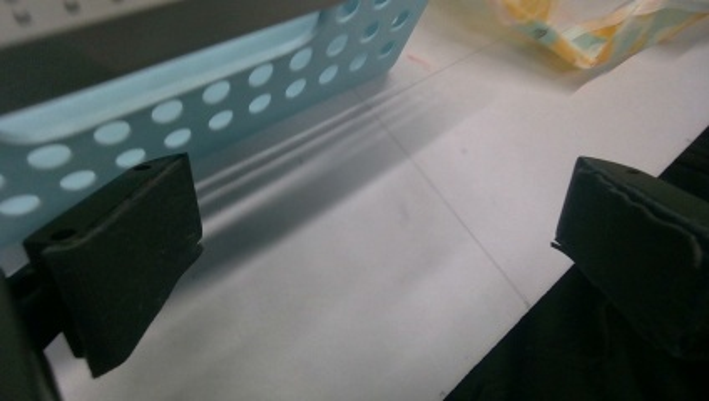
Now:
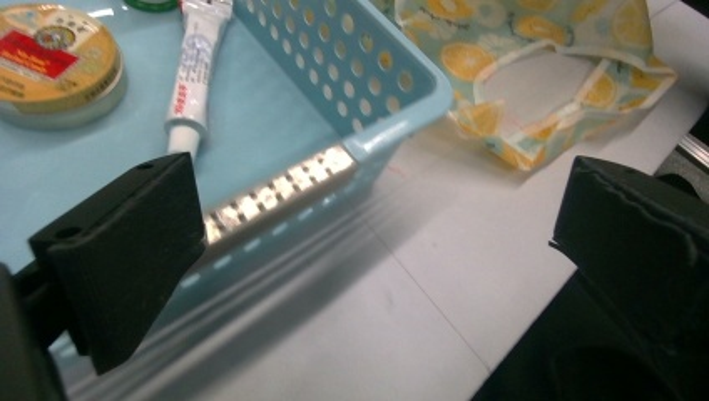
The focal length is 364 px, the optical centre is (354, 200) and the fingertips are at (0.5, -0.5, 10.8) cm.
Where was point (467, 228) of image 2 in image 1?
[506, 134]
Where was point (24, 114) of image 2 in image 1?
out of view
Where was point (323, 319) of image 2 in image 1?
[317, 230]
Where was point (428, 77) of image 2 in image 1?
out of view
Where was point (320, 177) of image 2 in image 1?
out of view
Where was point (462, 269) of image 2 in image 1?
[498, 183]
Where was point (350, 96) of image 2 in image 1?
out of view
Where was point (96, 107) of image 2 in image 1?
out of view
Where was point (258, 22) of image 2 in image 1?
out of view
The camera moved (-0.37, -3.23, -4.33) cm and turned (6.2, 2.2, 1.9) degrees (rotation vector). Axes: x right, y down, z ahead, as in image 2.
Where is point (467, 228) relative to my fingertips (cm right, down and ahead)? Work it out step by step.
Same point in image 1: (506, 134)
Lens distortion: small
With the camera's turn undone = (506, 134) rotated by (-6.2, -2.2, -1.9) degrees = (486, 170)
Disparity in y = 170 - 228 = -58 px
Pixels from centre = 170 - 200 = -30 px
Depth = (focal length * move down - pixels from centre * move ahead) / disparity = (364 * (-3.23) - (-30) * (-4.33)) / (-58) = (-1175.72 - 129.9) / (-58) = -1305.62 / (-58) = 22.5 cm
Right of the camera = (x - centre x) * depth / focal length = (467 - 354) * 22.5 / 364 = 7.0 cm
Down from the camera = (y - centre y) * depth / focal length = (228 - 200) * 22.5 / 364 = 1.7 cm
Offset = (right, down, depth) - fingertips = (7.0, 1.7, 22.5) - (0.5, -0.5, 10.8) = (6.5, 2.2, 11.7) cm
Between the fingers? no
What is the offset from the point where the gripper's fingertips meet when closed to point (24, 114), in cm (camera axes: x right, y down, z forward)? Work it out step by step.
Same point in image 1: out of view, so can't triangulate
Depth by eye ≈ 17.6 cm
Right of the camera = (x - centre x) * depth / focal length = (24 - 354) * 17.6 / 364 = -16.0 cm
Down from the camera = (y - centre y) * depth / focal length = (114 - 200) * 17.6 / 364 = -4.2 cm
Offset = (right, down, depth) - fingertips = (-16.0, -4.2, 17.6) - (0.5, -0.5, 10.8) = (-16.5, -3.7, 6.8) cm
Between the fingers? no
